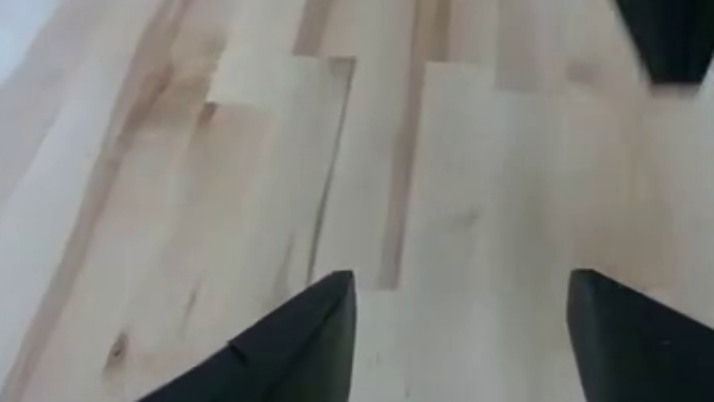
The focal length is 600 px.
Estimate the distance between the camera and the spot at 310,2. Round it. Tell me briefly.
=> 0.41 meters.
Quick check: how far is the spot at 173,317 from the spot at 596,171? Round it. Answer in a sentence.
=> My estimate is 0.23 meters.
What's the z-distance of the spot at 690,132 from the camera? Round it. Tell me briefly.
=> Maybe 0.33 meters.
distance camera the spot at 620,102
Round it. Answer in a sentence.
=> It's roughly 0.34 meters from the lens.
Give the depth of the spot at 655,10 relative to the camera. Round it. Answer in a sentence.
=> That's 0.18 meters.
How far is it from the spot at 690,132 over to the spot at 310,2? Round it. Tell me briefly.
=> Around 0.26 meters.
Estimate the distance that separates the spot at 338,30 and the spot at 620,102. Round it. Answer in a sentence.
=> The distance is about 0.18 meters.
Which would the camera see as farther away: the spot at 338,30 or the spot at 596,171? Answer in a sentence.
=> The farther one is the spot at 338,30.
